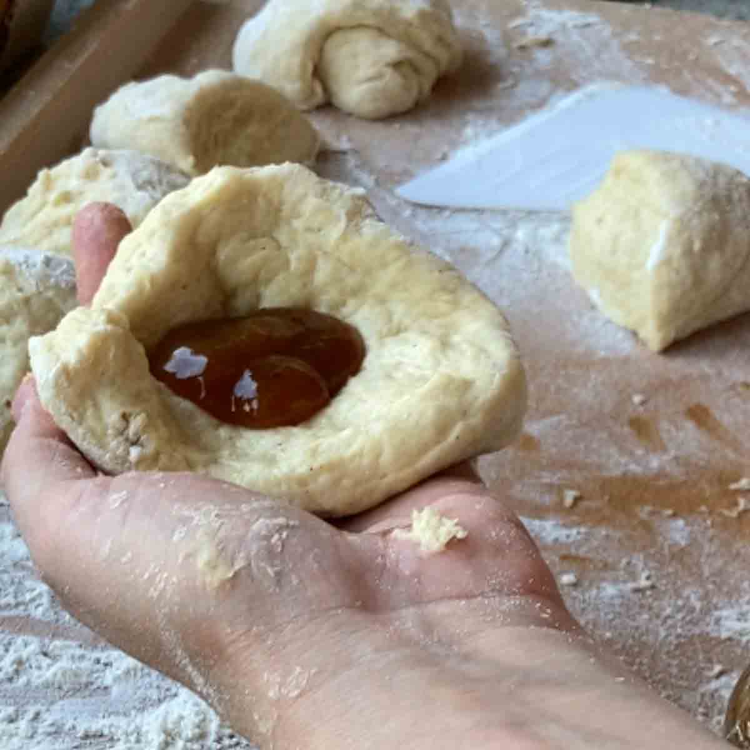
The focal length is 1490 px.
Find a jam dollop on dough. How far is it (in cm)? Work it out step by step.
Position in the image: (259, 364)
Opposite edges: (151, 370), (363, 359)
Size in pixels = √((363 - 151)² + (370 - 359)²) = 212 px
True size ≈ 4.3 cm
Depth = focal length × true size / size in pixels = 1490 × 4.3 / 212 = 30.2 cm
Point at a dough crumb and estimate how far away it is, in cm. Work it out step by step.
Position in the image: (431, 530)
Opposite edges: (395, 529), (468, 532)
Size in pixels = √((468 - 395)² + (532 - 529)²) = 73 px
True size ≈ 1.4 cm
Depth = focal length × true size / size in pixels = 1490 × 1.4 / 73 = 28.6 cm
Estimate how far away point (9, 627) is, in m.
0.364
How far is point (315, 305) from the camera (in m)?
0.330
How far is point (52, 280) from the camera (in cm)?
38.7
